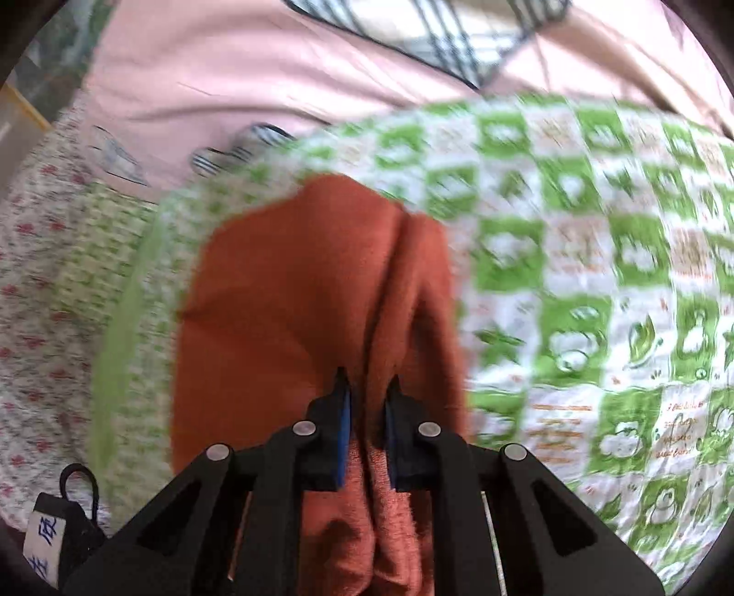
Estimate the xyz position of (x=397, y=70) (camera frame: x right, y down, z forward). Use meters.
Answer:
(0.027, -0.194, 0.176)

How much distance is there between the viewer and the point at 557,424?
106 mm

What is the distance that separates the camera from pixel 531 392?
0.386 ft

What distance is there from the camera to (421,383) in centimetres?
12.2

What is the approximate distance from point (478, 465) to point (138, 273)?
2.151 ft

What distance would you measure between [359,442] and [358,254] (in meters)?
0.081

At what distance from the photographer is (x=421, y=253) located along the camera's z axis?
129 mm

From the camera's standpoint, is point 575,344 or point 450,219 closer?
point 575,344

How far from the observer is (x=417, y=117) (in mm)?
194

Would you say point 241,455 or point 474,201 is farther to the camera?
point 474,201

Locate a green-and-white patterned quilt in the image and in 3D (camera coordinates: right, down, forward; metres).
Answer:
(573, 274), at (0.106, -0.014, 0.114)

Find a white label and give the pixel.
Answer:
(50, 537)

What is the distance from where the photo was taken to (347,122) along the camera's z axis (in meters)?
0.228

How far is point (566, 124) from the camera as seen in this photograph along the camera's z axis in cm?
13.1

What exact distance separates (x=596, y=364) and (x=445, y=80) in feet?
0.762

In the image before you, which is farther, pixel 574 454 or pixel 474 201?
pixel 474 201

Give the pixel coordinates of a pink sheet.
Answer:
(229, 68)

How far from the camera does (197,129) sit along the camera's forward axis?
0.260 meters

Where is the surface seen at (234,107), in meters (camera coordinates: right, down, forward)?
(-0.139, -0.208, 0.224)

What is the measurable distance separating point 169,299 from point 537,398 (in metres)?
0.425
